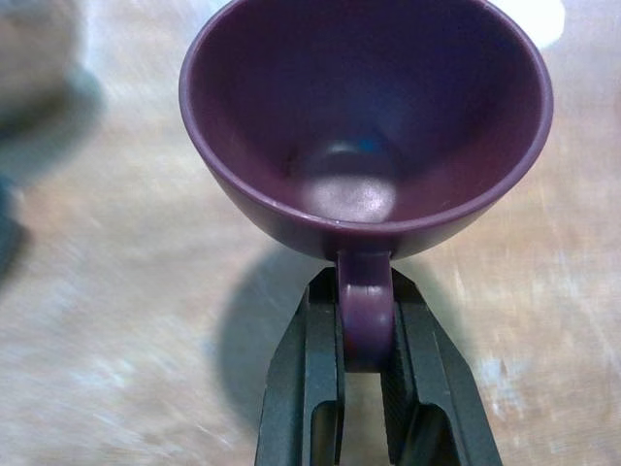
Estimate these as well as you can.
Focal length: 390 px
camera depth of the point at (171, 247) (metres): 0.153
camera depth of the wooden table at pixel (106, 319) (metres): 0.134
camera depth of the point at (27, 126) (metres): 0.188
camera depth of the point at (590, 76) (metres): 0.242
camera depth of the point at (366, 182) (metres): 0.152
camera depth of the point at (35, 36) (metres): 0.181
